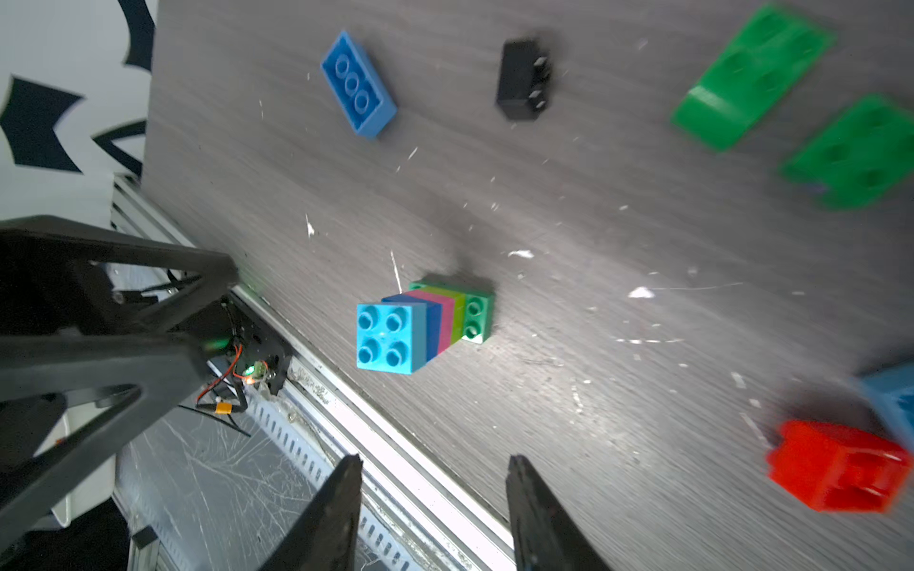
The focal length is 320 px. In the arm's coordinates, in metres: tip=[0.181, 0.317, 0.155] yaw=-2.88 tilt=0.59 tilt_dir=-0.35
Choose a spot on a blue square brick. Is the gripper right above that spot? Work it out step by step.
Blue square brick: at (433, 308)
Spot straight below the gripper: (543, 340)
Error right in the image ≈ -0.045 m
Error up in the image ≈ 0.029 m
Image right, in the arm's axes = (cos(yaw), sin(yaw)) = (cos(-2.88), sin(-2.88)) = (-0.966, -0.259)
Image up, in the arm's axes = (-sin(yaw), cos(yaw)) = (0.259, -0.966)
Move = error right · image right + error up · image up = -0.045 · (-0.966, -0.259) + 0.029 · (0.259, -0.966) = (0.051, -0.016) m
Target = tip + move = (0.181, 0.317) + (0.051, -0.016) = (0.232, 0.301) m
Distance to move = √(0.051² + (-0.016)²) = 0.053 m
Lined up (within 0.02 m)? 0.053 ≥ 0.02, so no
